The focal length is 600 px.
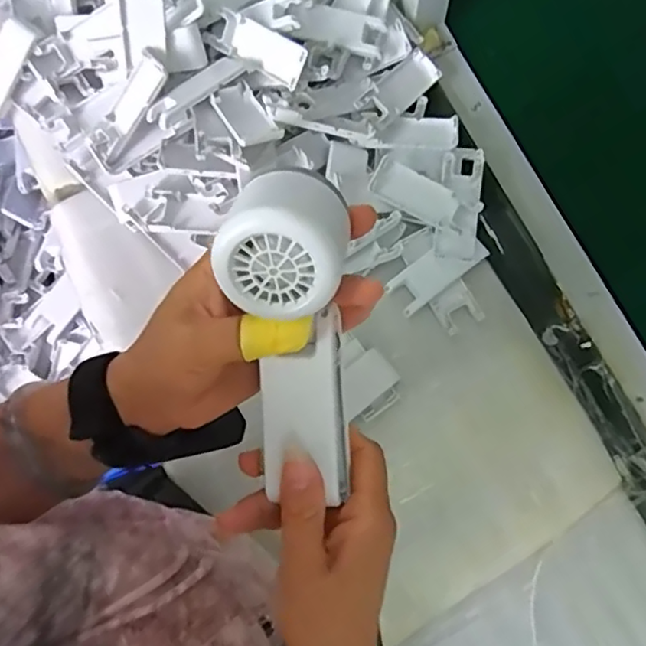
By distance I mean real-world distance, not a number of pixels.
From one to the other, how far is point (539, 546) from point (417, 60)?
48.6 cm

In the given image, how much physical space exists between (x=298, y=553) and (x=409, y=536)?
266 mm

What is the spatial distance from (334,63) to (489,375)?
1.120 ft

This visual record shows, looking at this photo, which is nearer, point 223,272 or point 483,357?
point 223,272

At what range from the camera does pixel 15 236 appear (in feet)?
2.446

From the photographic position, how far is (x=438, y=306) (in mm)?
565

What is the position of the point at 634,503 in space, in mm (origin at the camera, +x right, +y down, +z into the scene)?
(281, 161, 532)

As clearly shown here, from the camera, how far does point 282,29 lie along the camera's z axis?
55.7 cm

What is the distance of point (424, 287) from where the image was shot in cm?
56.8

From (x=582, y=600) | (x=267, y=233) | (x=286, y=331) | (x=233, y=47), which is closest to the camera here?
(x=267, y=233)

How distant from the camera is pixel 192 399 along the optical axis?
0.322 m

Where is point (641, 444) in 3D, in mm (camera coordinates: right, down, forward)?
(298, 113, 551)

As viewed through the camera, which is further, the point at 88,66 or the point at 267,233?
the point at 88,66

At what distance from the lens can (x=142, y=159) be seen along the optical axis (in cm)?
58.4

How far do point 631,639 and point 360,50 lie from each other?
1.957 feet

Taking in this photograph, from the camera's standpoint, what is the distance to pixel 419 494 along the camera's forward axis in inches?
21.18

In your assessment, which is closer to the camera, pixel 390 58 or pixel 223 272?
pixel 223 272

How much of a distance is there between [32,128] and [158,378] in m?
0.453

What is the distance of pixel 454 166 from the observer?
57.3 centimetres

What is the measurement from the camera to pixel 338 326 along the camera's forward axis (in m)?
0.310

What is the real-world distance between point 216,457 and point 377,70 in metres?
0.414

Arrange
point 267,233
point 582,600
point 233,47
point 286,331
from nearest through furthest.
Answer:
point 267,233, point 286,331, point 582,600, point 233,47

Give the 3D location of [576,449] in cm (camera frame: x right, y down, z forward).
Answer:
(22.9, 11.3, 53.5)
